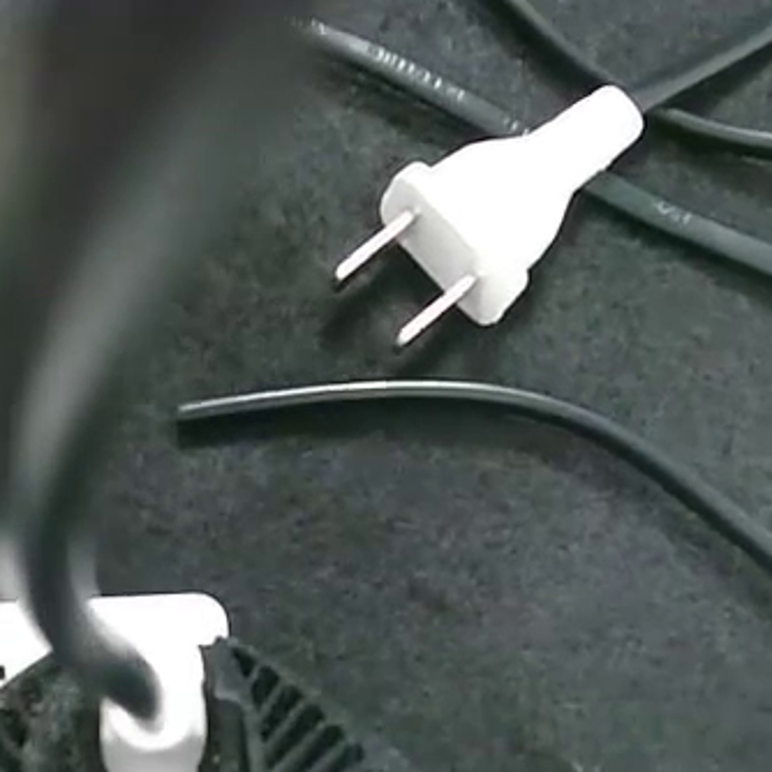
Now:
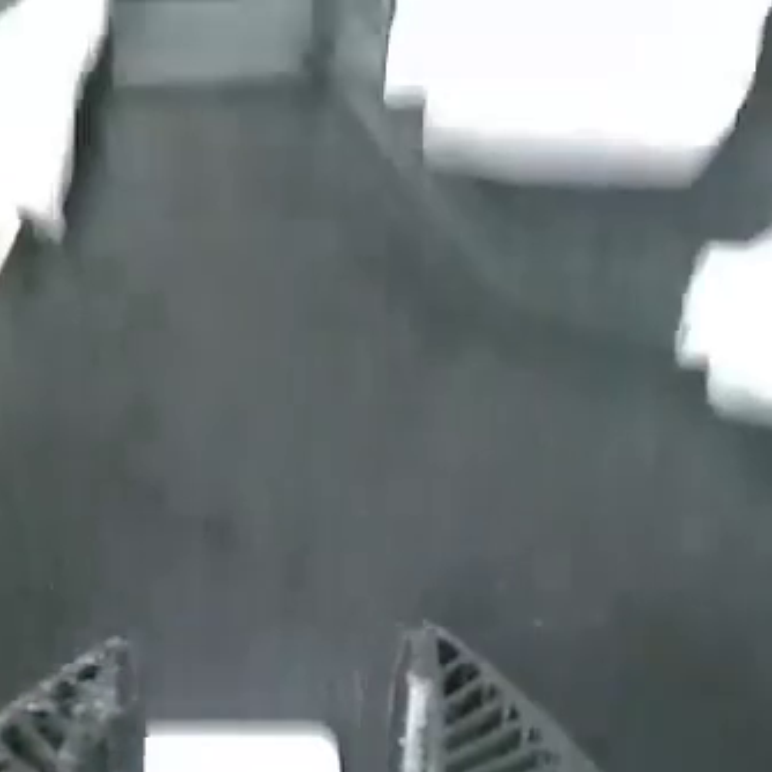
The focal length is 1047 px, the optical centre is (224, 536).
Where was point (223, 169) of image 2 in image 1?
[693, 333]
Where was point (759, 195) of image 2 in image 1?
out of view
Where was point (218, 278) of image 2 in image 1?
[643, 451]
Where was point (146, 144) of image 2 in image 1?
[617, 265]
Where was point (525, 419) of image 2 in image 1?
out of view
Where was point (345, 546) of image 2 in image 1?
out of view
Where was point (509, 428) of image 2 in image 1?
out of view
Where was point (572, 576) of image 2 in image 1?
out of view
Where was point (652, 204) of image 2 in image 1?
out of view
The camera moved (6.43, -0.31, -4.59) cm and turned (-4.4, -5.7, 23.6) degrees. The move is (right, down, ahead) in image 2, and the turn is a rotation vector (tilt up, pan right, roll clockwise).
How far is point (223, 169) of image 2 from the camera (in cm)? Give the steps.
Match in image 1: (693, 333)
Lens distortion: small
With the camera's turn undone = (693, 333) rotated by (4.4, 5.7, -23.6) degrees = (686, 31)
Shift in x = 686 - 223 = 463 px
Pixels from centre = 686 - 224 = 462 px
Depth = (focal length * move right - pixels from centre * move ahead) / shift = (1047 * 6.43 - 462 * (-4.59)) / 463 = (6732.21 - (-2120.58)) / 463 = 8852.79 / 463 = 19.1 cm
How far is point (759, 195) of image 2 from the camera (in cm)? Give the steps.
Match in image 1: out of view, so can't triangulate
Depth: about 18.3 cm
